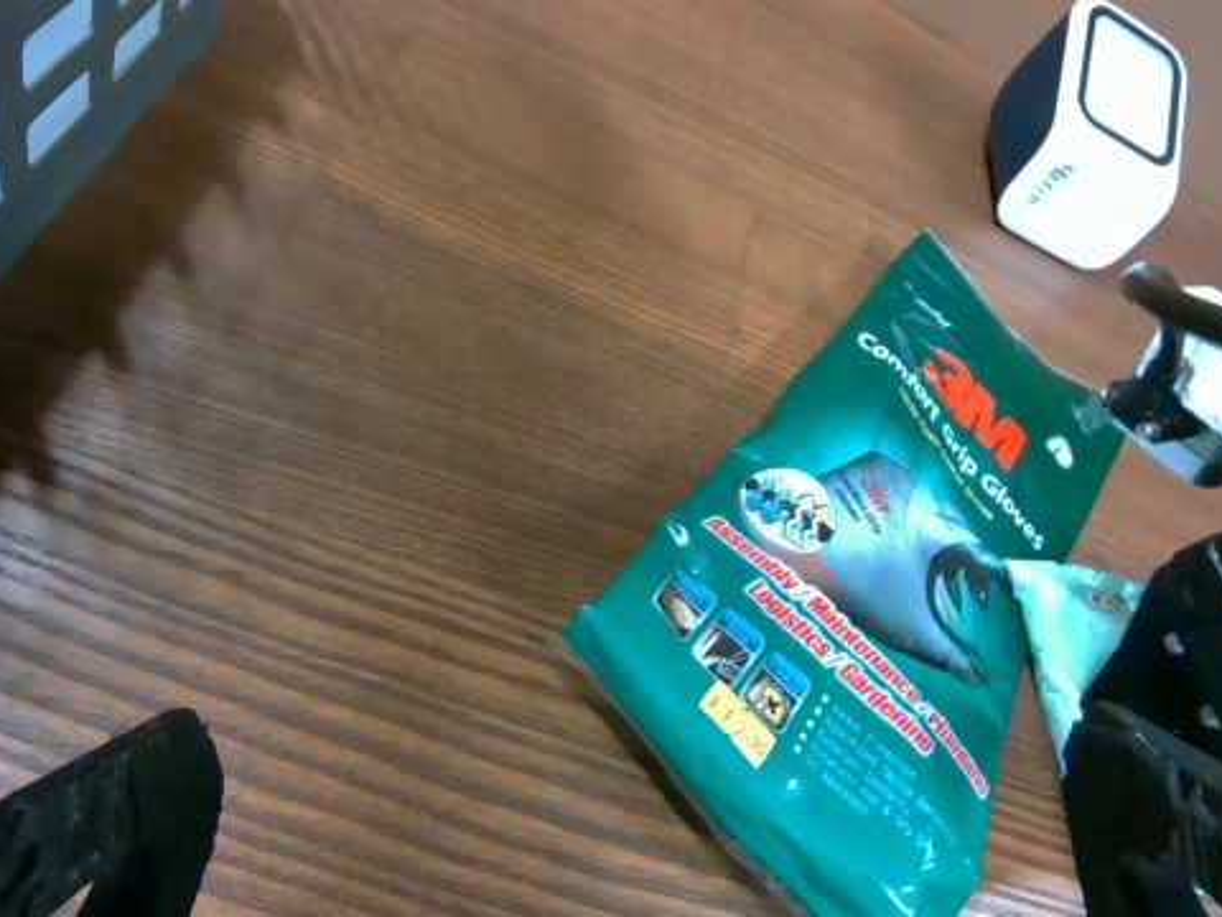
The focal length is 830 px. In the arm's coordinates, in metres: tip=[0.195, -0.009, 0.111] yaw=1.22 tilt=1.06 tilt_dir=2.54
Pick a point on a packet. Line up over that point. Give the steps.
Packet: at (800, 638)
Where the gripper would land: (413, 861)
Error right in the image ≈ 0.094 m
Error up in the image ≈ 0.059 m
Image right, in the arm's axes = (cos(yaw), sin(yaw)) = (cos(1.22), sin(1.22)) = (0.344, 0.939)
Image up, in the arm's axes = (-sin(yaw), cos(yaw)) = (-0.939, 0.344)
Move = error right * image right + error up * image up = 0.094 * (0.344, 0.939) + 0.059 * (-0.939, 0.344) = (-0.023, 0.109) m
Target = tip + move = (0.195, -0.009) + (-0.023, 0.109) = (0.172, 0.100) m
Distance to move = sqrt((-0.023)^2 + 0.109^2) = 0.111 m
Lined up before the move (within 0.02 m)? 0.111 >= 0.02, so no
